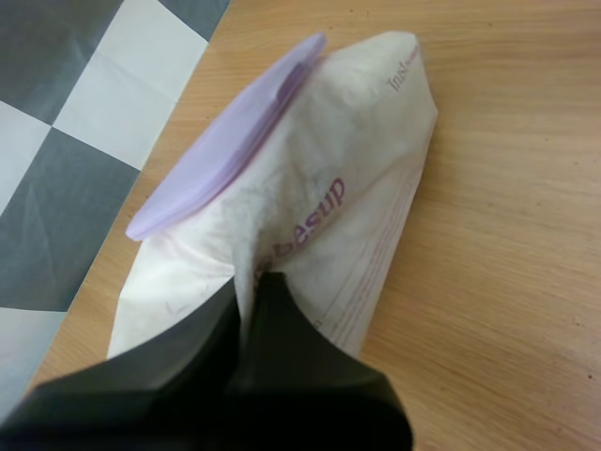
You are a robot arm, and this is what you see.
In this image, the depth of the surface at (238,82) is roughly 34 centimeters.
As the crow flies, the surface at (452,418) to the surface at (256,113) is 15 centimeters.
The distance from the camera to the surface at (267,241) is 11 centimeters.
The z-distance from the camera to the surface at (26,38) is 28 centimeters.
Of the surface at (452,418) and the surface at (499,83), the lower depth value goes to the surface at (452,418).
